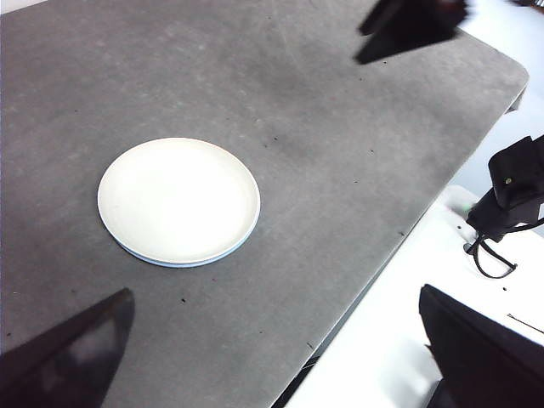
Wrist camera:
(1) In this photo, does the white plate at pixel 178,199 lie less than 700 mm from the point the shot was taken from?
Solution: yep
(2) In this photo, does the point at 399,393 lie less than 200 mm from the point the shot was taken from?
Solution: nope
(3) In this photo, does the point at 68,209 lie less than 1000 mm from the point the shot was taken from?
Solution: yep
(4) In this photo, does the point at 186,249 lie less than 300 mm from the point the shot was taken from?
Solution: nope
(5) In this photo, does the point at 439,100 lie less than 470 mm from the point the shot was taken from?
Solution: nope
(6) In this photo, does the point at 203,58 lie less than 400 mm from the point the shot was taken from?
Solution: nope
